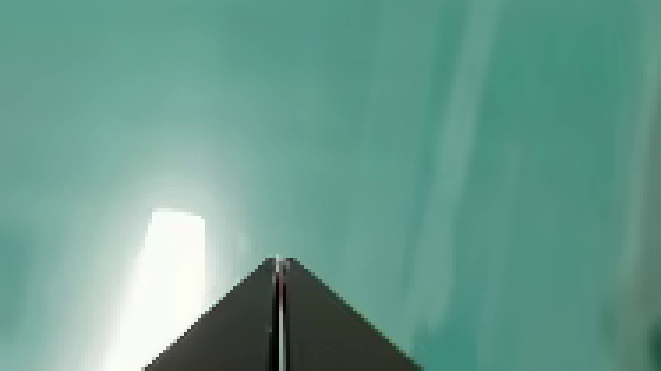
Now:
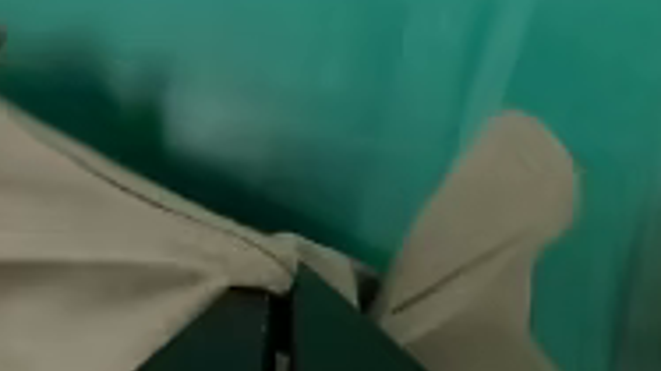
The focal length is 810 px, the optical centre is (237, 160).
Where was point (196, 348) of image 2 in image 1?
on the gripper
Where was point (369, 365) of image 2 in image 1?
on the gripper
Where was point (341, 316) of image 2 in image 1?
on the gripper
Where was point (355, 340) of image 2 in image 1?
on the gripper
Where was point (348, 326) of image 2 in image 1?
on the gripper
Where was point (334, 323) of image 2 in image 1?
on the gripper
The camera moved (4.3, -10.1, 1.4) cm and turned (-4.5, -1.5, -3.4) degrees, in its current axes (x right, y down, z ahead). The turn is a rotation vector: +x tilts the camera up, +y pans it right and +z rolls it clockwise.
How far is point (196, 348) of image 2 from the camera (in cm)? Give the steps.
Match in image 1: it moves with the camera, so can't triangulate
Depth ~ 12.4 cm
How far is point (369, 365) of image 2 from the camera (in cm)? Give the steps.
Match in image 1: it moves with the camera, so can't triangulate
Depth ~ 11.9 cm
